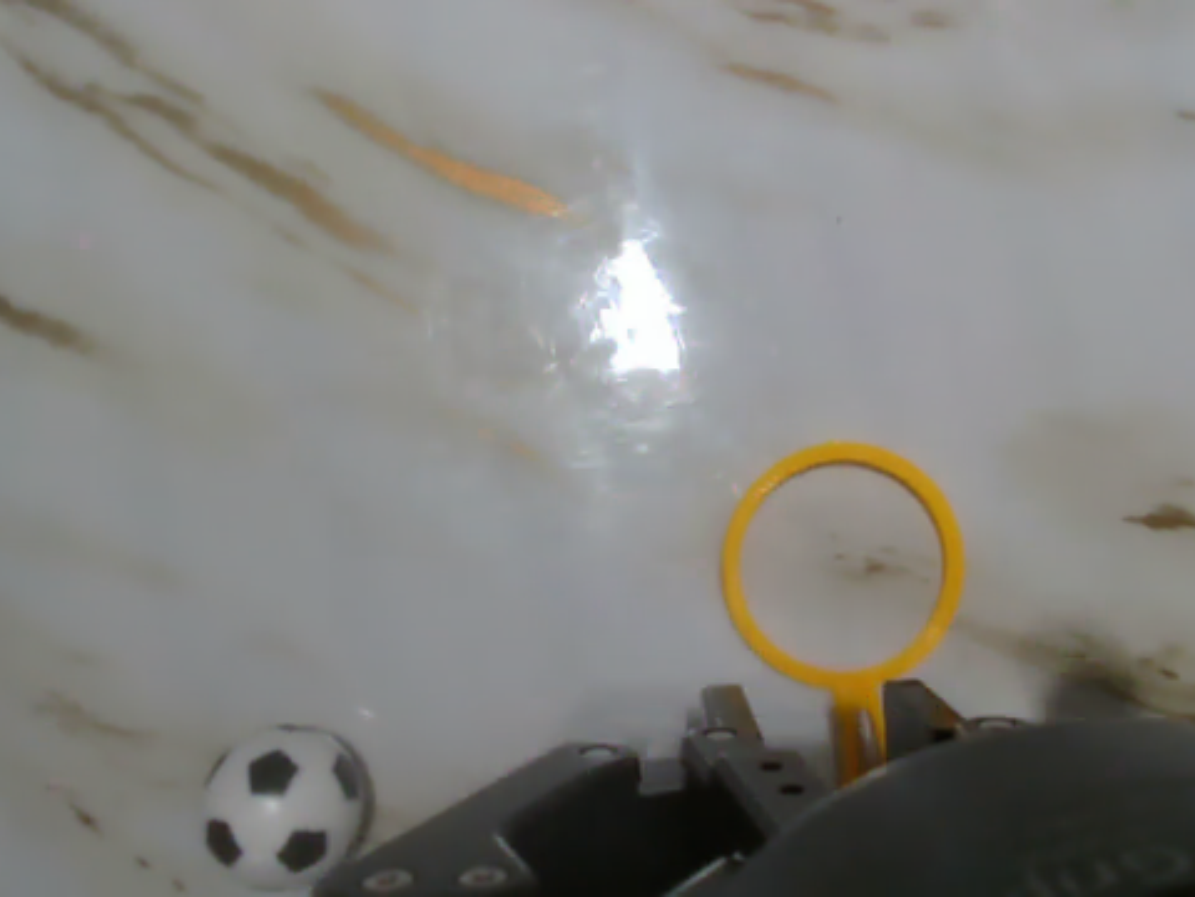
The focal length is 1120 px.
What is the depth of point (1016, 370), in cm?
28.4
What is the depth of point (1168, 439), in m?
0.284
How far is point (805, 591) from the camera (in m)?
0.279
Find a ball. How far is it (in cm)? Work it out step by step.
Location: (290, 796)
Edge pixels: (205, 807), (372, 807)
Size in the image = 372 − 205 = 167 px
True size ≈ 3.6 cm
Distance from the camera = focal length × true size / size in the image = 1120 × 3.6 / 167 = 24.1 cm
